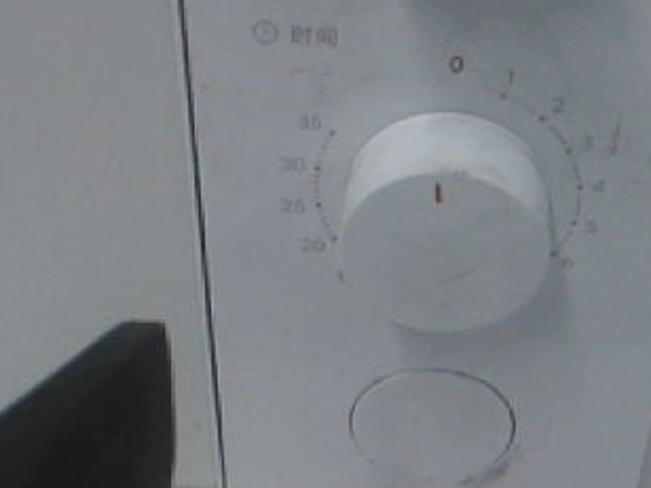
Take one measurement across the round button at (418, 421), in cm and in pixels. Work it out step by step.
Real size ≈ 3.6 cm
Endpoints: (356, 401), (509, 451)
Size in the image = sqrt((509 - 356)^2 + (451 - 401)^2) = 161 px
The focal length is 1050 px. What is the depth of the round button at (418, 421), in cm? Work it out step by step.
Depth = focal length * real size / size in the image = 1050 * 3.6 / 161 = 23.5 cm
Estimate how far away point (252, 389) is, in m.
0.225
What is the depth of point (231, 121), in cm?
18.9
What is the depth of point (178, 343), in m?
0.218
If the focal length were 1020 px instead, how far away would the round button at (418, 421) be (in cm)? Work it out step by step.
Depth = focal length * real size / size in the image = 1020 * 3.6 / 161 = 22.8 cm
